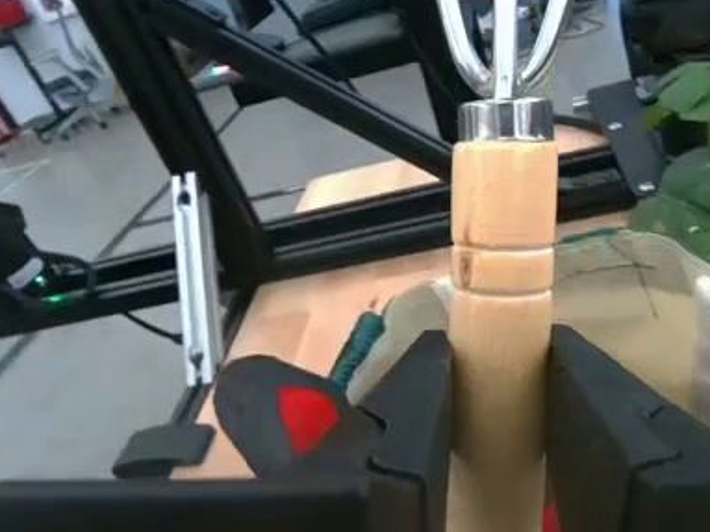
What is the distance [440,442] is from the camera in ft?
0.24

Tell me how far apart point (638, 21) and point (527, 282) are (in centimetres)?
31.5

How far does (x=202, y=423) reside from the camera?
0.39 meters

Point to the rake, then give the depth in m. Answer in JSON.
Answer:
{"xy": [503, 232], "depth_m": 0.091}

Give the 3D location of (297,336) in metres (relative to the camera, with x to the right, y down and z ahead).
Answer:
(-0.038, 0.049, 0.433)

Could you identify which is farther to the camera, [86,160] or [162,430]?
[86,160]

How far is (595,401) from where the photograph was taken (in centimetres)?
7.3

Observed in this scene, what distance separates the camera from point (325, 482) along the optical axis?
0.04 meters

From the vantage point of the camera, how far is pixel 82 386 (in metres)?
2.10

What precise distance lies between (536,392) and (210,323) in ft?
1.22

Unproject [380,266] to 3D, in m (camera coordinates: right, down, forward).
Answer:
(0.021, 0.000, 0.469)

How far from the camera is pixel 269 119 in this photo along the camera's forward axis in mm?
3716

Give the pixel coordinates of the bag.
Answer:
[660, 316]

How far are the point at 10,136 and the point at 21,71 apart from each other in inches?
22.20

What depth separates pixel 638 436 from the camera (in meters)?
0.06

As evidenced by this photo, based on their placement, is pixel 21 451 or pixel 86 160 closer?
pixel 21 451

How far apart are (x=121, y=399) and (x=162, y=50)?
174.0cm

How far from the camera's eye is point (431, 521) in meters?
0.07
